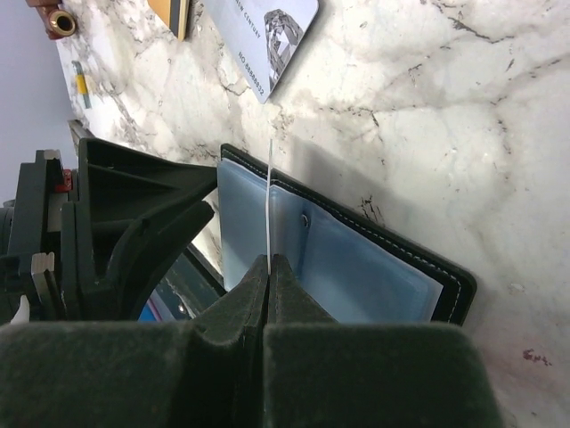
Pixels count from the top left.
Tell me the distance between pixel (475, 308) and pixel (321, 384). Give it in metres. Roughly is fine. They're about 0.10 metres apart.
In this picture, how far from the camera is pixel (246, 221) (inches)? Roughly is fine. Depth: 8 inches.
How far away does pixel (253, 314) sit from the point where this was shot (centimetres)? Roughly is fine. 8 centimetres or so.
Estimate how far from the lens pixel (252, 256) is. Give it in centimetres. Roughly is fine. I'd say 20 centimetres.
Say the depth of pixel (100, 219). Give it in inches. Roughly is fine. It's roughly 7 inches from the lens.
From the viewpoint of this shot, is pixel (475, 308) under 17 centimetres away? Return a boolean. true
